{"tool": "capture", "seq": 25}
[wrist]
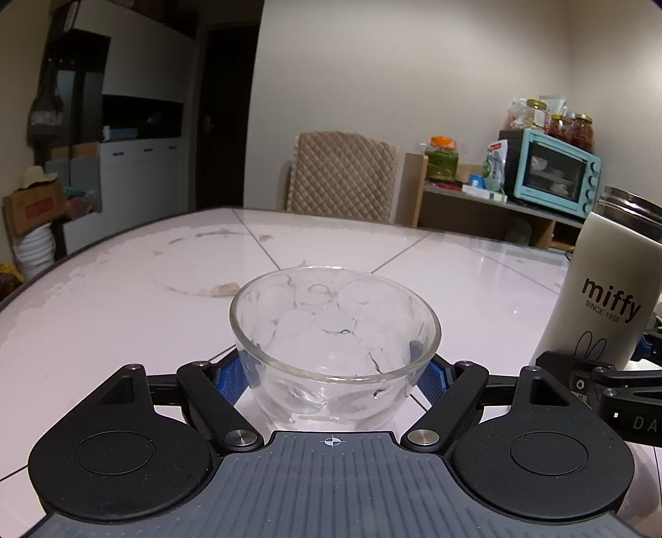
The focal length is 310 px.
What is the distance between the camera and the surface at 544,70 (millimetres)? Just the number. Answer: 1047
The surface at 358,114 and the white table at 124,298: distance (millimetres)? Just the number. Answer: 1249
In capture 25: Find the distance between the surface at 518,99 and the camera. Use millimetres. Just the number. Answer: 1135
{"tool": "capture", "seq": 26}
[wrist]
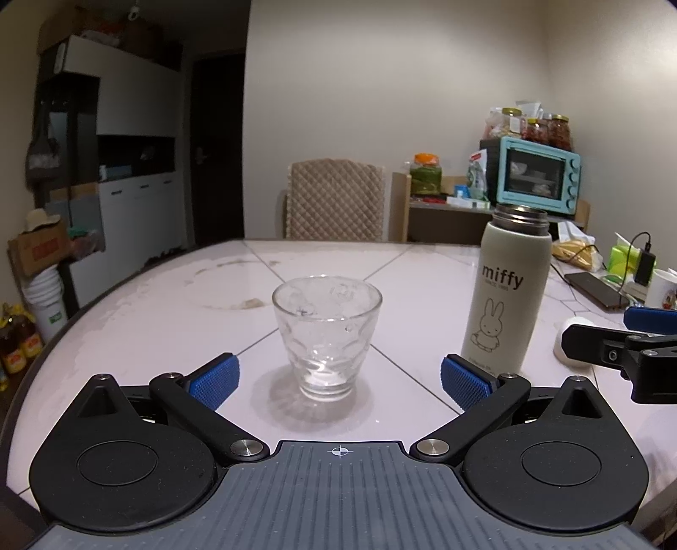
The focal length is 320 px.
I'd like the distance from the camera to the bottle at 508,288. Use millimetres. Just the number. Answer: 234
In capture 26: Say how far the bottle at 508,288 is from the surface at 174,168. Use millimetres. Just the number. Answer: 3280
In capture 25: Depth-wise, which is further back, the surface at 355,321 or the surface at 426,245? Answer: surface at 426,245
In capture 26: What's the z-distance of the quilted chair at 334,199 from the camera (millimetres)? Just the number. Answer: 1344
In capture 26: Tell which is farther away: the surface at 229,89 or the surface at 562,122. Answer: surface at 229,89
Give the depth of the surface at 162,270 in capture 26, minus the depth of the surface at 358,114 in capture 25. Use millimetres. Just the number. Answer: -703
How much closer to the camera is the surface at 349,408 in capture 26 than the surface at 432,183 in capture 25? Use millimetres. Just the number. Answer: 801
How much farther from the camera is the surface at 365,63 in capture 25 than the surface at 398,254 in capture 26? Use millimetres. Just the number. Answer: 477
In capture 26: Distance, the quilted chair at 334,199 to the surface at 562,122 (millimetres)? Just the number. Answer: 1133
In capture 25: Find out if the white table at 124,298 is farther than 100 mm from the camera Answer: yep
